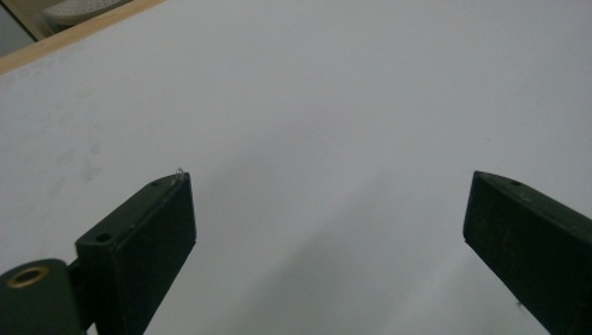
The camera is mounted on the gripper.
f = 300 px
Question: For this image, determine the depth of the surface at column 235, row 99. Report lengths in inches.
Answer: Maybe 8.9 inches.

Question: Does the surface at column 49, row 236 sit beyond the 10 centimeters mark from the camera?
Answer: yes

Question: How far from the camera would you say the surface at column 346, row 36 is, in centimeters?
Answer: 25.4 centimeters or so.

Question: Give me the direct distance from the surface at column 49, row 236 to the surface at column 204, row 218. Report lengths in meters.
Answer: roughly 0.094 meters

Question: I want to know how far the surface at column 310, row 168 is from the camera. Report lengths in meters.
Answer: I'd say 0.182 meters.

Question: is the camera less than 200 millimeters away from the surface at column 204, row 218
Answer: yes

